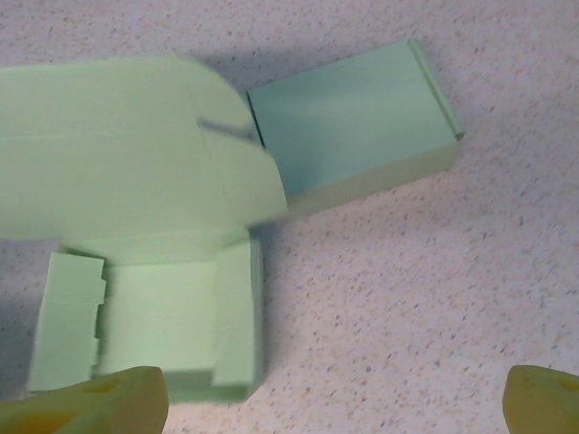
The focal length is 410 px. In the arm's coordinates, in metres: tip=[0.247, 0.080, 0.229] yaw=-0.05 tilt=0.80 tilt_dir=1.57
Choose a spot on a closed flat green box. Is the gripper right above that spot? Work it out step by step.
Closed flat green box: at (353, 121)
Spot straight below the gripper: (350, 382)
Offset right in the picture ≈ 0.009 m
Offset up in the picture ≈ 0.190 m
Picture right, in the arm's axes = (cos(yaw), sin(yaw)) = (cos(-0.05), sin(-0.05)) = (0.999, -0.050)
Picture up, in the arm's axes = (-sin(yaw), cos(yaw)) = (0.050, 0.999)
Move = offset right × picture right + offset up × picture up = 0.009 × (0.999, -0.050) + 0.190 × (0.050, 0.999) = (0.018, 0.189) m
Target = tip + move = (0.247, 0.080) + (0.018, 0.189) = (0.265, 0.269) m
Length of the move = √(0.018² + 0.189²) = 0.190 m
Lined up (within 0.02 m)? 0.190 ≥ 0.02, so no
